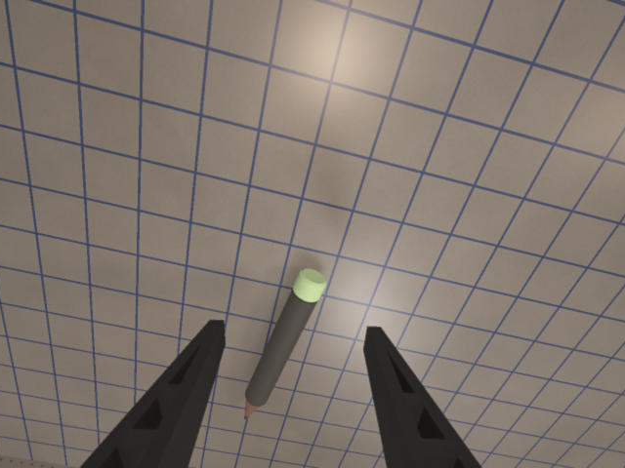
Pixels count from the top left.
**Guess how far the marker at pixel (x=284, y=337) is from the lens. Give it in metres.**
Around 0.133m.

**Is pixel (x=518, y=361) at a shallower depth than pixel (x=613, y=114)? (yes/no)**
no

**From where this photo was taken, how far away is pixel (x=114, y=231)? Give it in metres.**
Estimated at 0.126m.

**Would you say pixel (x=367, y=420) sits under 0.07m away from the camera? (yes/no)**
no

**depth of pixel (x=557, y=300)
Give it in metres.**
Roughly 0.141m from the viewpoint.

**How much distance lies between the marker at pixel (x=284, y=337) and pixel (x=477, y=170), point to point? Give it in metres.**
Roughly 0.108m in a straight line.

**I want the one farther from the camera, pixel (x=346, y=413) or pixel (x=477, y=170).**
I think pixel (x=346, y=413).

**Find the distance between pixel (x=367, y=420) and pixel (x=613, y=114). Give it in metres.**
They're about 0.186m apart.

